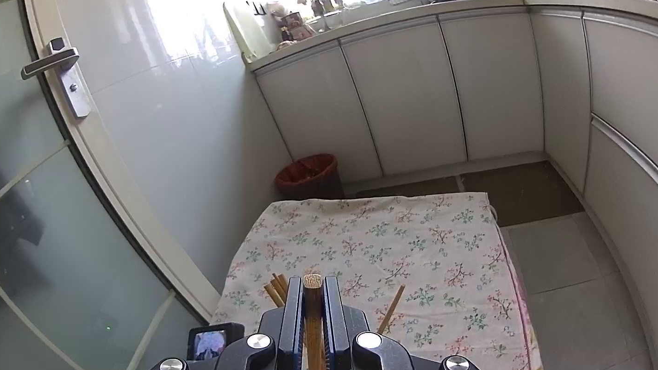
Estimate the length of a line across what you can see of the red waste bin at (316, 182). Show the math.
Physical size ≈ 24.2 cm
Edge pixels: (276, 186), (338, 174)
Size in the image = √((338 − 276)² + (186 − 174)²) = 63 px
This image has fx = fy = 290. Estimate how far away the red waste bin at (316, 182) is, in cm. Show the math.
Distance = focal length × physical size ÷ size in the image = 290 × 24.2 ÷ 63 = 111.4 cm
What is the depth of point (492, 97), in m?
0.900
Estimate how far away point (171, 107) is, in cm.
68.1
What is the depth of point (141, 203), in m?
0.464
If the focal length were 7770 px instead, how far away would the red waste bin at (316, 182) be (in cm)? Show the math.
Distance = focal length × physical size ÷ size in the image = 7770 × 24.2 ÷ 63 = 2984.7 cm
